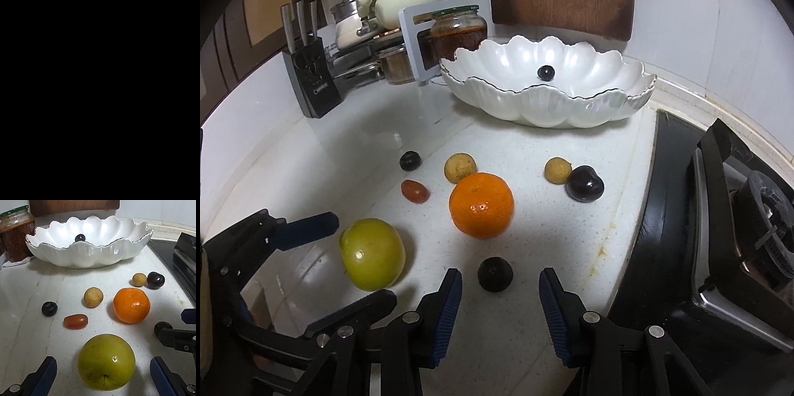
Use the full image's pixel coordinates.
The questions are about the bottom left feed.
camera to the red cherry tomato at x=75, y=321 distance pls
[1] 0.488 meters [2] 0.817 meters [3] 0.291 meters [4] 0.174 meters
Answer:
[4]
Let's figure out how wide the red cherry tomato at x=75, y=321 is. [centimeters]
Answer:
1.8 centimeters
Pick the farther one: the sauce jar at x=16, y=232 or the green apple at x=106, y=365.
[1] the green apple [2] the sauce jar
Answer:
[2]
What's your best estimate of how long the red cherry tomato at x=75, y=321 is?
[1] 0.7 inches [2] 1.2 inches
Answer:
[2]
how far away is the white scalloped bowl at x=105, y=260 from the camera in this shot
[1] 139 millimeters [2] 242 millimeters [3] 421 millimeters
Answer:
[2]
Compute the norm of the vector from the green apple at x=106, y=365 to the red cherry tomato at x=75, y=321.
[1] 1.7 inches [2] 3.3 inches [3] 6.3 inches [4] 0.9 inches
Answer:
[2]
